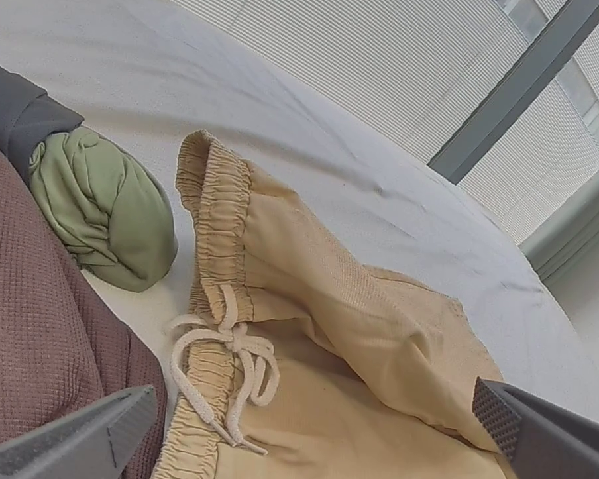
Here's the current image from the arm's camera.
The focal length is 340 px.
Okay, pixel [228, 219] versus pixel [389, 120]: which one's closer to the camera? pixel [228, 219]
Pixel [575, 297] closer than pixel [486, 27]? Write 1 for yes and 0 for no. 0
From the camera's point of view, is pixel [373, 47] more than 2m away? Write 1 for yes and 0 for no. 0
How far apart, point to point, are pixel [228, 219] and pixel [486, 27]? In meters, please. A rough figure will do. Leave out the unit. 1.41
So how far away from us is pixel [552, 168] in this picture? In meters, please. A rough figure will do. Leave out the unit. 1.42
